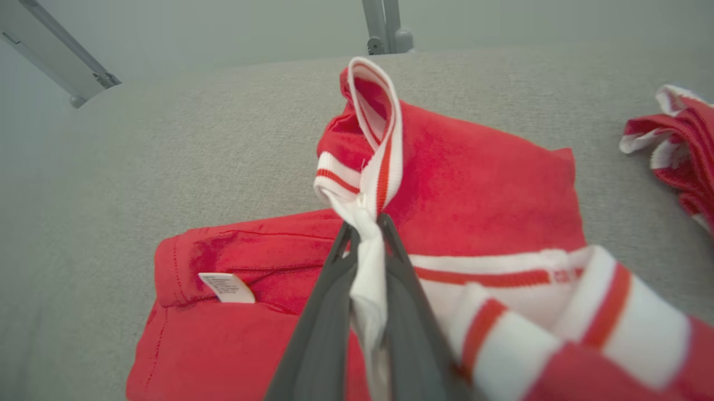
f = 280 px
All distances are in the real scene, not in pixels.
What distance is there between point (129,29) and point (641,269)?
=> 40.3 inches
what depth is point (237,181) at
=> 10.2 inches
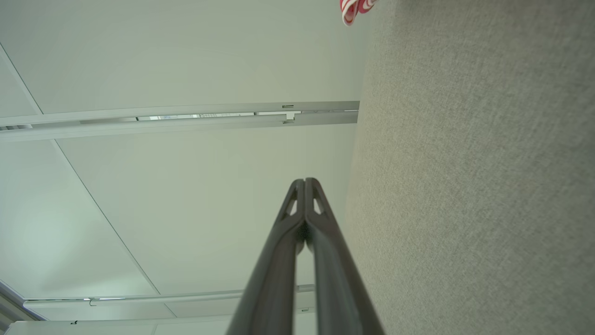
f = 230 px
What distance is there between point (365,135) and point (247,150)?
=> 17.5 inches
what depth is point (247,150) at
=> 27.8 inches
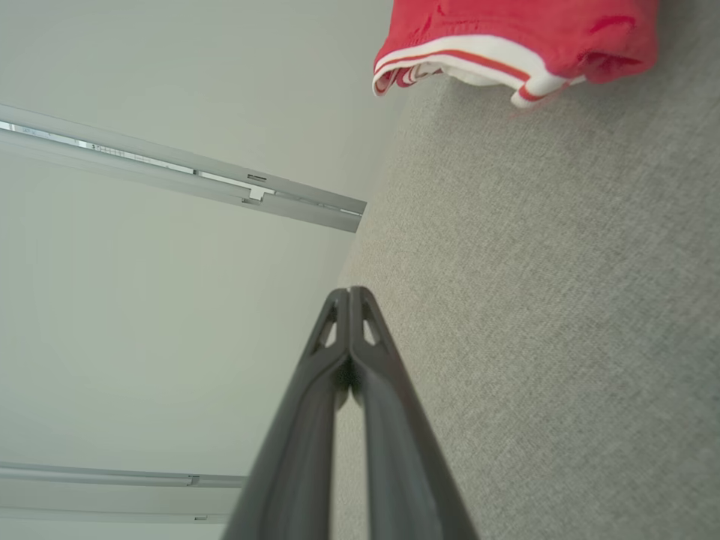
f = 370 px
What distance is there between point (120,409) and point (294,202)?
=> 25.3 inches
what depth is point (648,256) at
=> 5.2 inches
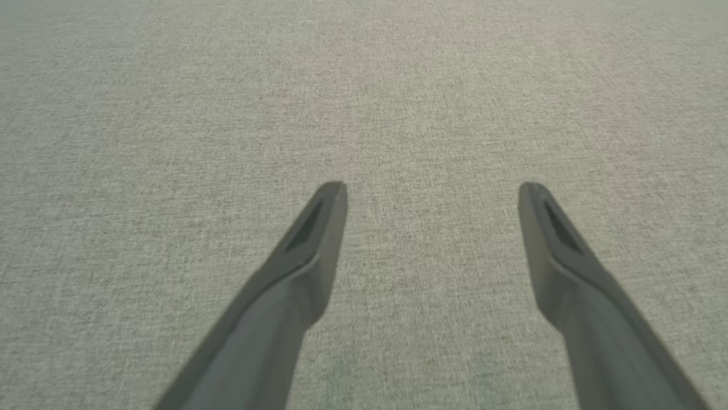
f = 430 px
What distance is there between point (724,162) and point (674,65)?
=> 3.8 inches
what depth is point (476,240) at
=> 6.6 inches
